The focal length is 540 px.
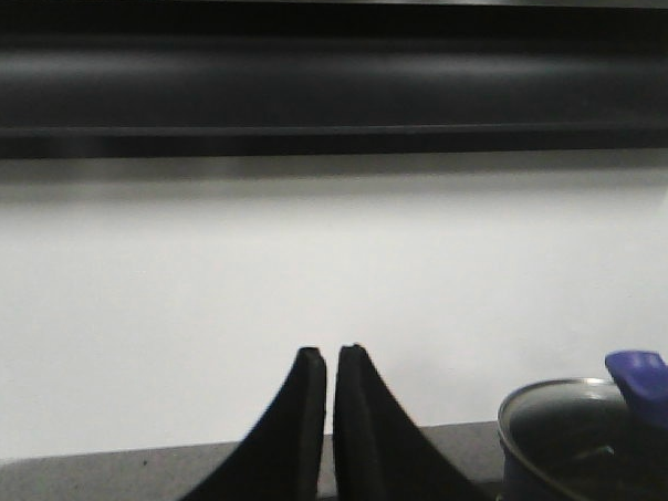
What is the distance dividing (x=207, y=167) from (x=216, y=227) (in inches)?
2.19

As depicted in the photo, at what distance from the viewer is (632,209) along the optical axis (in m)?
0.56

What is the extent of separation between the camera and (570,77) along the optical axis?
1.565 ft

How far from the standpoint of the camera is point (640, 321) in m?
0.60

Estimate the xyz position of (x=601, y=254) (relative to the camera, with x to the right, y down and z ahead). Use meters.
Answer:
(0.278, 0.004, 0.572)

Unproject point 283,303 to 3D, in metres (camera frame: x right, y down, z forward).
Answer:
(-0.049, 0.052, 0.537)

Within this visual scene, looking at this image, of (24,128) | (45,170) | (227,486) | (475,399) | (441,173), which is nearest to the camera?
(227,486)

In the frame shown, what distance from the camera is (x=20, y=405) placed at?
528 millimetres

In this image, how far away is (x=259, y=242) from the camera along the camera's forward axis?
0.52 metres

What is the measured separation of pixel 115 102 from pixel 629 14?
1.452 feet

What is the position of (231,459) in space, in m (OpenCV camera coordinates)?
(-0.013, 0.027, 0.073)

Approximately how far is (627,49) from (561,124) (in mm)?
102

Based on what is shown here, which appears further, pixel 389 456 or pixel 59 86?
pixel 59 86

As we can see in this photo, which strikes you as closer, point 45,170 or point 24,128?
point 24,128

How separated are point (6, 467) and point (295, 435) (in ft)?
1.92

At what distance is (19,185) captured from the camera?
18.61 inches

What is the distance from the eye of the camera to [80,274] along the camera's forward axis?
19.68 inches

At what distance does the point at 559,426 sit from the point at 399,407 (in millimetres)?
303

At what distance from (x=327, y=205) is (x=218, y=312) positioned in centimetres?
14.8

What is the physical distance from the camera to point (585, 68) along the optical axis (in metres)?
0.48

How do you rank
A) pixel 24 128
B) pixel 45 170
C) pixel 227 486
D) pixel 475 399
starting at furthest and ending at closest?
pixel 475 399 → pixel 45 170 → pixel 24 128 → pixel 227 486

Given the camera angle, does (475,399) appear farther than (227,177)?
Yes

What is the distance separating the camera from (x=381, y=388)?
0.307ft
